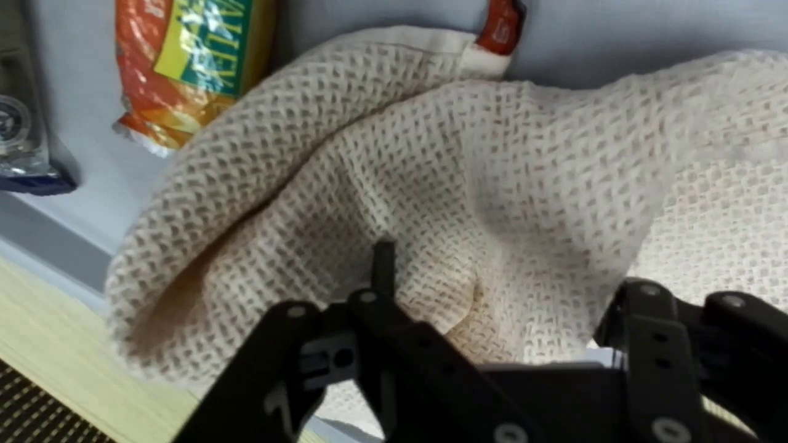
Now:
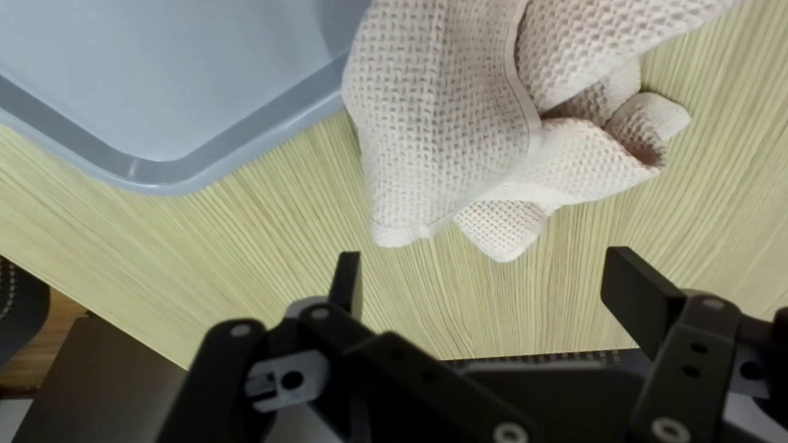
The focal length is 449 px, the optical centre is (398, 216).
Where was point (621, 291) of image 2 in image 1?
on the gripper
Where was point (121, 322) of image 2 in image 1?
out of view
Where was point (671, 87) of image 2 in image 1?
out of view
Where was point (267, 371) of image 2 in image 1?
on the gripper
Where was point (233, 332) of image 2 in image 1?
on the gripper
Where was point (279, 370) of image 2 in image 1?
on the gripper
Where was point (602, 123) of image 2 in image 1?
out of view
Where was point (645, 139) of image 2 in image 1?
out of view
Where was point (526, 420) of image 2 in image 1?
on the gripper
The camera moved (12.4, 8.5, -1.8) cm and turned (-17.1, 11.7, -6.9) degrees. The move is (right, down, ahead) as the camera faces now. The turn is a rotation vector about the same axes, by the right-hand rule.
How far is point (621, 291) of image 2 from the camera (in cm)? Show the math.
In image 1: it moves with the camera, so can't triangulate
Estimated depth ~ 14.6 cm
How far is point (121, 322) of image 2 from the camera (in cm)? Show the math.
In image 1: out of view, so can't triangulate
Estimated depth ~ 52.5 cm
